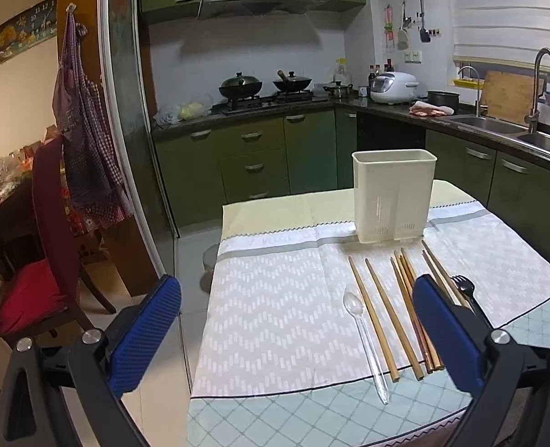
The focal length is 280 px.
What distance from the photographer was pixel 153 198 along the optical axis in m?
1.49

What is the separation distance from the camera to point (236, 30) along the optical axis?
1.87 m

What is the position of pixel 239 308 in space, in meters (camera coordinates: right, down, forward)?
(-0.054, 0.127, 0.401)

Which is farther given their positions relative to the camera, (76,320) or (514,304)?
(76,320)

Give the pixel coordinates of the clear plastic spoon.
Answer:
[365,341]

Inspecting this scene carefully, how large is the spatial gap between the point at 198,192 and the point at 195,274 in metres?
0.58

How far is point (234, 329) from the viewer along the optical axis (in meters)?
0.37

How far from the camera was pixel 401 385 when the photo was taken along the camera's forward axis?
253mm

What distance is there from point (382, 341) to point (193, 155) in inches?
66.36

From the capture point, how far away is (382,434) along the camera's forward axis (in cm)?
20.8

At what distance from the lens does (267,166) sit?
194.1cm

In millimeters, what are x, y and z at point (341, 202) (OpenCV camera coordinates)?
(158, -49, 654)

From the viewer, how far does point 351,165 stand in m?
1.91

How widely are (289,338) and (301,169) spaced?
5.868 ft

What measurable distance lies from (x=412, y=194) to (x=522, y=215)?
72.9 cm

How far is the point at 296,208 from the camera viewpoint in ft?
2.15

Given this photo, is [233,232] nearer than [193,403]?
No

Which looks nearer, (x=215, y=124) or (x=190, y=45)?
(x=215, y=124)
